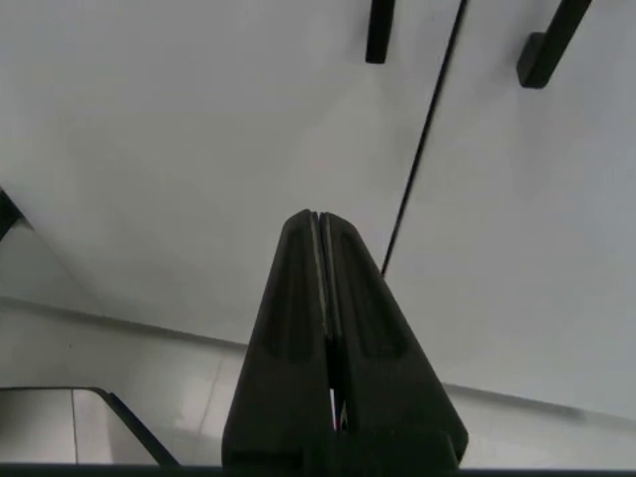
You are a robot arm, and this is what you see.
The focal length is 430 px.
- lens-to-surface at (x=210, y=25) distance: 23.5 cm
- the surface at (x=626, y=93) z-depth: 24.0 cm
- measured depth of the surface at (x=129, y=325): 68.1 cm
- camera depth of the surface at (x=88, y=370): 64.7 cm
